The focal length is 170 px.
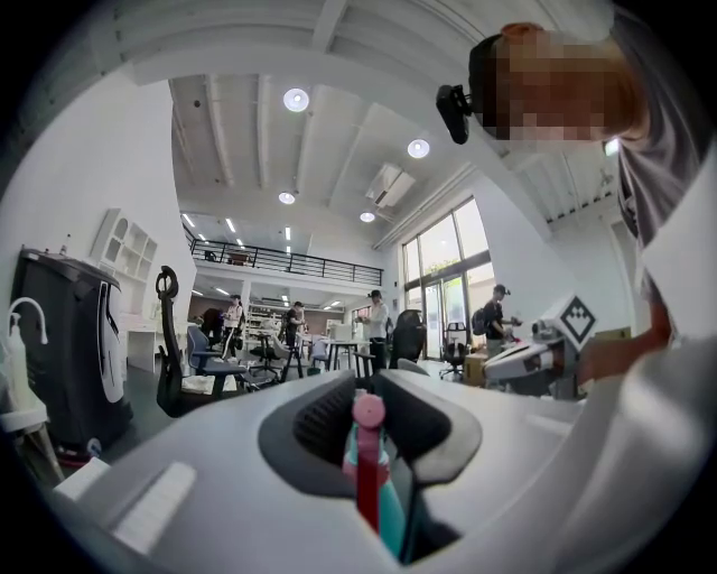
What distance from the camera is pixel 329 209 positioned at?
269.51 inches

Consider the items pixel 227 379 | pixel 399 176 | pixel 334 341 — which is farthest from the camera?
pixel 399 176

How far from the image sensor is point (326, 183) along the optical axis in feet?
18.548

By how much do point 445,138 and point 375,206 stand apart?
18.250 ft

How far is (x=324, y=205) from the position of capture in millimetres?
6807

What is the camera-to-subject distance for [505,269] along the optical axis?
2.844 metres

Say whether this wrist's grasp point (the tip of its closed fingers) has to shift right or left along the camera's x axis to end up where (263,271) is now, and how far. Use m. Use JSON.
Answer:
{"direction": "left", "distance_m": 3.368}

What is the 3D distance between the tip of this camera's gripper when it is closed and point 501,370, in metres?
0.231

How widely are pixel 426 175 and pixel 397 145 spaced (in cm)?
144.3

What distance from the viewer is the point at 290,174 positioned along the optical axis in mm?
5305

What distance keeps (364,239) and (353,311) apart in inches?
131.91

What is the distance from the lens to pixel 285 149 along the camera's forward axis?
434.4 cm

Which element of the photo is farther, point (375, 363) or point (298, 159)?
point (298, 159)

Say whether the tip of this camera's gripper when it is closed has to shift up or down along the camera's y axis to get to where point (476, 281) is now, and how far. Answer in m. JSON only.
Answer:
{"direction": "up", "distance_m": 0.178}

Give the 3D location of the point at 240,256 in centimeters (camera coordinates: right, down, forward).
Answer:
(-445.8, -111.9, 532.9)

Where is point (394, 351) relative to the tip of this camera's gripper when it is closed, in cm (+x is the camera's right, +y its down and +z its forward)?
(26.1, 49.4, 126.1)

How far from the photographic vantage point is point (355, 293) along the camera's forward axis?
6.577 meters

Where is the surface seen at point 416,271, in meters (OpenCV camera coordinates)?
(1.935, -0.551, 6.016)

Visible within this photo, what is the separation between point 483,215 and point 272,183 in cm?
722.0

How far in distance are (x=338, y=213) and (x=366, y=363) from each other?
6.981 m

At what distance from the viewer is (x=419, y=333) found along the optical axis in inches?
58.55

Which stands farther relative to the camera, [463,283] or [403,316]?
[463,283]

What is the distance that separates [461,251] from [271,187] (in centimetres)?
729.9

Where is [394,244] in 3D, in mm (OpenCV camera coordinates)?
(1312, -1737, 6826)

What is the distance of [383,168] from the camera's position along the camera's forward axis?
4.108 meters

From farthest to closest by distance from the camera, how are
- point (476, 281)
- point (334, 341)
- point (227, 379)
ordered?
point (476, 281)
point (334, 341)
point (227, 379)

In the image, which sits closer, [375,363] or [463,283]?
[375,363]
